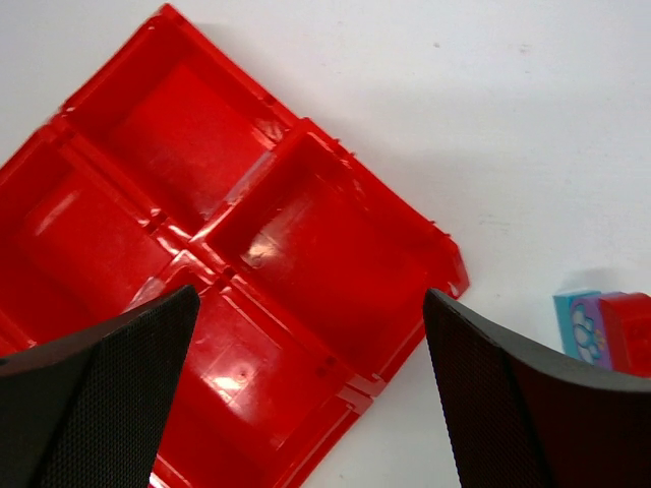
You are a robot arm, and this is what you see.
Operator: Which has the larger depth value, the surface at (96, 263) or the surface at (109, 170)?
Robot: The more distant is the surface at (96, 263).
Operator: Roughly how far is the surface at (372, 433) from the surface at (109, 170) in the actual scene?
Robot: roughly 29.2 cm
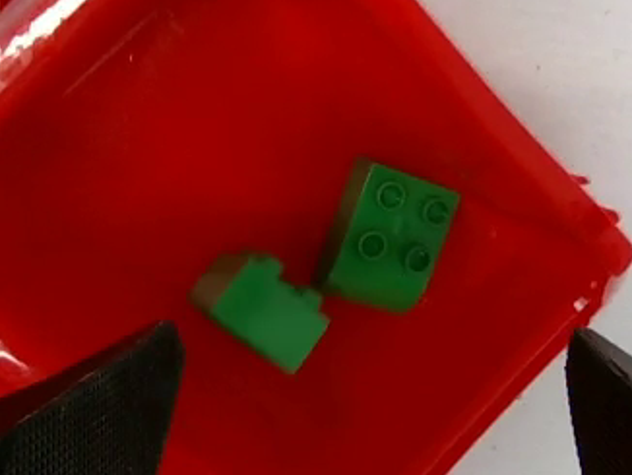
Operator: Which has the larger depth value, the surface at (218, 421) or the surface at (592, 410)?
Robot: The more distant is the surface at (218, 421).
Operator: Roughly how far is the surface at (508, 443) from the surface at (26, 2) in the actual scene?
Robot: roughly 22.4 cm
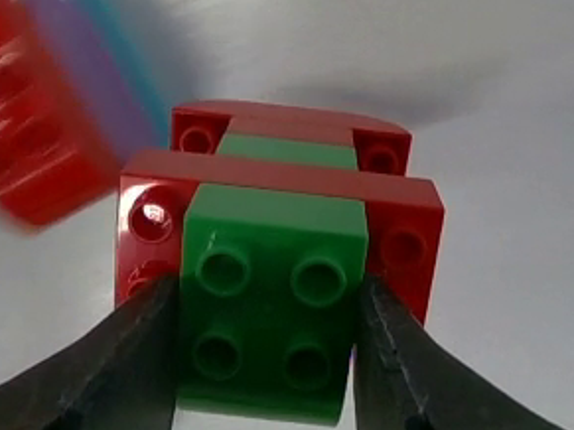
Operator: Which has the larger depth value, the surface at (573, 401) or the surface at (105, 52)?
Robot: The more distant is the surface at (573, 401).
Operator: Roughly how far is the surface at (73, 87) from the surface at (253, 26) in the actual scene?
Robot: roughly 7.2 cm
